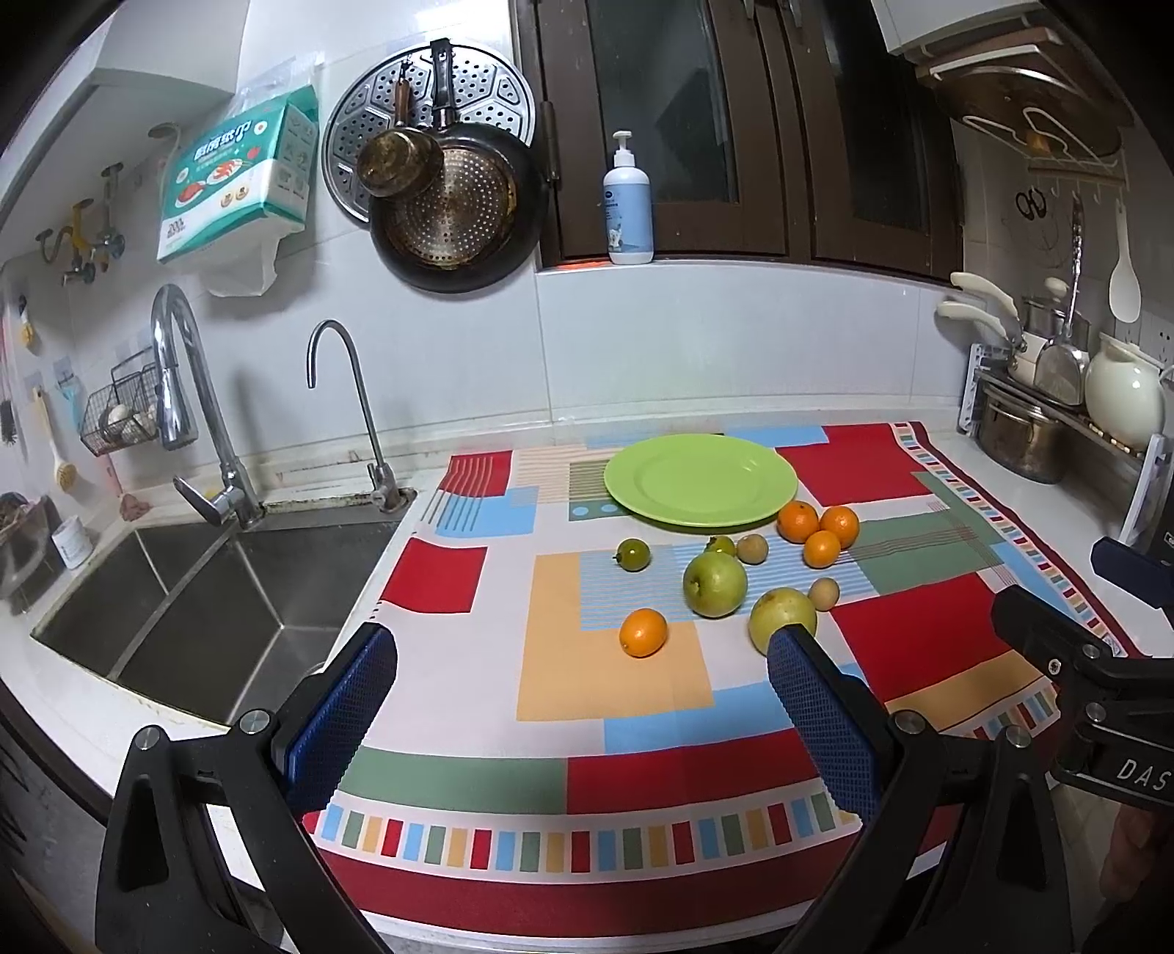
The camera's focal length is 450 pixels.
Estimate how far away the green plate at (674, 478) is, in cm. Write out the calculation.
Physical size ≈ 21.5 cm
Edge pixels: (604, 481), (797, 481)
Apparent size = 797 - 604 = 193 px
Distance = focal length * physical size / apparent size = 450 * 21.5 / 193 = 50.1 cm
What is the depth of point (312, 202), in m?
0.436
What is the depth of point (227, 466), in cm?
52.0
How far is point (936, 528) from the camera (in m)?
0.380
